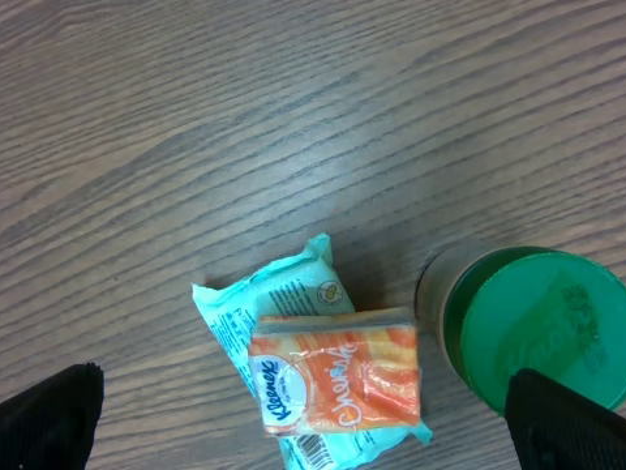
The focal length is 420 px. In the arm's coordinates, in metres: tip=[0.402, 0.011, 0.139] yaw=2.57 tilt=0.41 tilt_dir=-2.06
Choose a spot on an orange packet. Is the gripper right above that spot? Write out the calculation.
Orange packet: at (331, 363)
Spot straight below the gripper: (315, 298)
Error right in the image ≈ 0.008 m
Error up in the image ≈ -0.025 m
Image right, in the arm's axes = (cos(yaw), sin(yaw)) = (cos(2.57), sin(2.57)) = (-0.841, 0.541)
Image up, in the arm's axes = (-sin(yaw), cos(yaw)) = (-0.541, -0.841)
Move = error right × image right + error up × image up = 0.008 × (-0.841, 0.541) + (-0.025) × (-0.541, -0.841) = (0.007, 0.025) m
New position = tip + move = (0.402, 0.011) + (0.007, 0.025) = (0.409, 0.036) m
Length of the move = √(0.007² + 0.025²) = 0.026 m
Lined up (within 0.02 m)? 0.026 ≥ 0.02, so no
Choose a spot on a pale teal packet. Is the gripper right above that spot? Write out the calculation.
Pale teal packet: at (294, 287)
Spot straight below the gripper: (315, 298)
Error right in the image ≈ -0.010 m
Error up in the image ≈ 0.005 m
Image right, in the arm's axes = (cos(yaw), sin(yaw)) = (cos(2.57), sin(2.57)) = (-0.841, 0.541)
Image up, in the arm's axes = (-sin(yaw), cos(yaw)) = (-0.541, -0.841)
Move = error right × image right + error up × image up = -0.010 × (-0.841, 0.541) + 0.005 × (-0.541, -0.841) = (0.006, -0.010) m
New position = tip + move = (0.402, 0.011) + (0.006, -0.010) = (0.408, 0.001) m
Length of the move = √(0.006² + (-0.010)²) = 0.012 m
Lined up (within 0.02 m)? 0.012 < 0.02, so yes
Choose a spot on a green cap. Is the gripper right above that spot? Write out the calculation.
Green cap: at (552, 317)
Spot straight below the gripper: (315, 298)
Error right in the image ≈ 0.087 m
Error up in the image ≈ 0.004 m
Image right, in the arm's axes = (cos(yaw), sin(yaw)) = (cos(2.57), sin(2.57)) = (-0.841, 0.541)
Image up, in the arm's axes = (-sin(yaw), cos(yaw)) = (-0.541, -0.841)
Move = error right × image right + error up × image up = 0.087 × (-0.841, 0.541) + 0.004 × (-0.541, -0.841) = (-0.075, 0.044) m
New position = tip + move = (0.402, 0.011) + (-0.075, 0.044) = (0.327, 0.055) m
Length of the move = √((-0.075)² + 0.044²) = 0.087 m
Lined up (within 0.02 m)? 0.087 ≥ 0.02, so no
